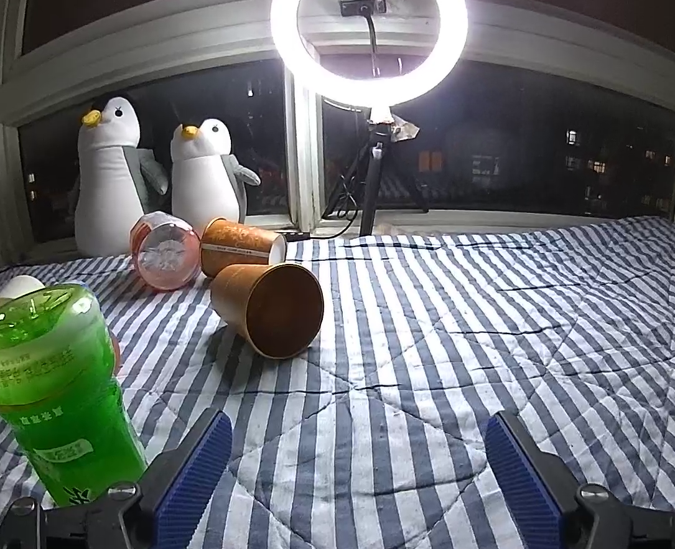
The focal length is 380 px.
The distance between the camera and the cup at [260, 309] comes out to 317 mm.
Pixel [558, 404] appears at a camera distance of 215 mm.
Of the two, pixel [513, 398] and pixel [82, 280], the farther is pixel [82, 280].
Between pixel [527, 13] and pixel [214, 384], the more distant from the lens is pixel [527, 13].
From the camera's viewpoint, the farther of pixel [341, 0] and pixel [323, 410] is pixel [341, 0].
